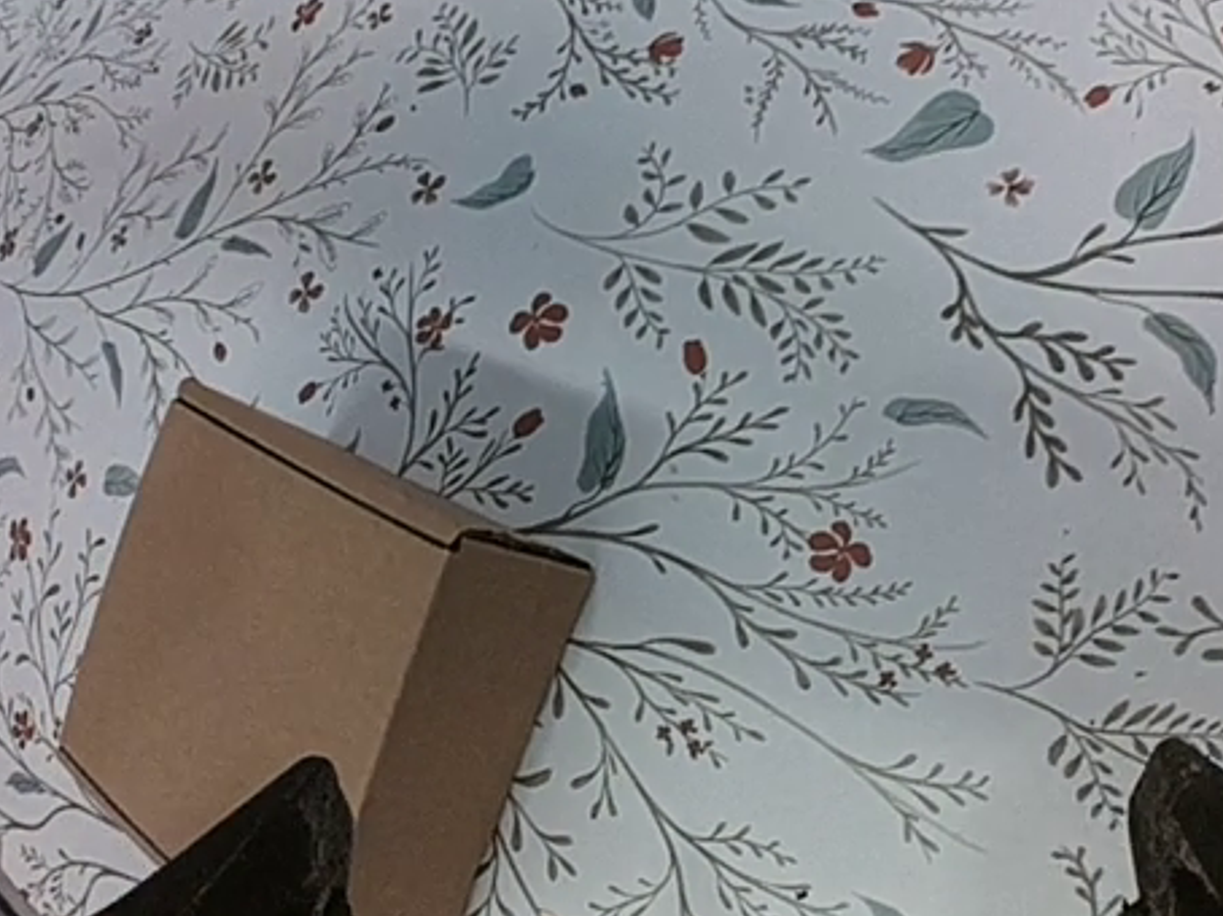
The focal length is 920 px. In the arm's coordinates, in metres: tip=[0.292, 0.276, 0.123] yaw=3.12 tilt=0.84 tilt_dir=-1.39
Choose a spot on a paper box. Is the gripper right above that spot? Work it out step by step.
Paper box: at (268, 645)
Going straight down, the gripper lands at: (850, 752)
Offset right in the image ≈ -0.114 m
Offset up in the image ≈ 0.022 m
Image right, in the arm's axes = (cos(yaw), sin(yaw)) = (cos(3.12), sin(3.12)) = (-1.000, 0.022)
Image up, in the arm's axes = (-sin(yaw), cos(yaw)) = (-0.022, -1.000)
Move = offset right * image right + offset up * image up = -0.114 * (-1.000, 0.022) + 0.022 * (-0.022, -1.000) = (0.114, -0.025) m
Target = tip + move = (0.292, 0.276) + (0.114, -0.025) = (0.406, 0.251) m
Distance to move = sqrt(0.114^2 + (-0.025)^2) = 0.117 m
Lined up (within 0.02 m)? 0.117 >= 0.02, so no
